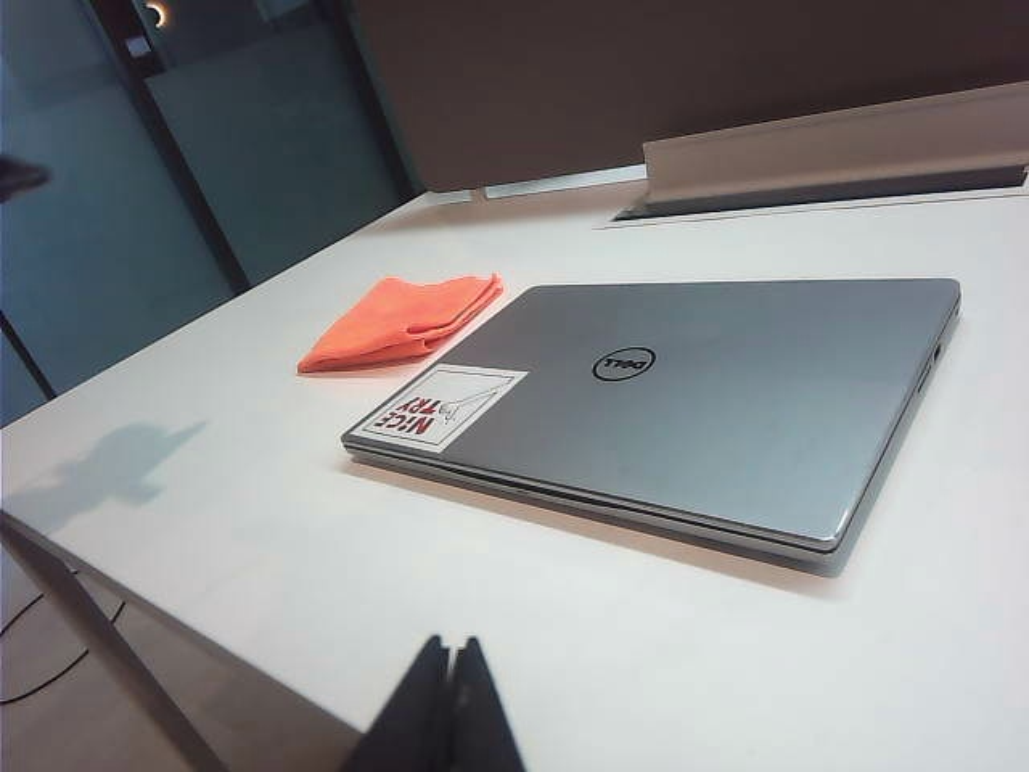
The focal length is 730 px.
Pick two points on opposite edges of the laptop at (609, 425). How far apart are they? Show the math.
Physical size ~ 33.1 cm
Opposite edges: (349, 430), (905, 420)
Apparent size = sqrt((905 - 349)**2 + (430 - 420)**2) = 556 px
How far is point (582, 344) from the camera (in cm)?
49.9
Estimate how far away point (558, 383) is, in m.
0.464
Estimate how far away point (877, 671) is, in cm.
25.3
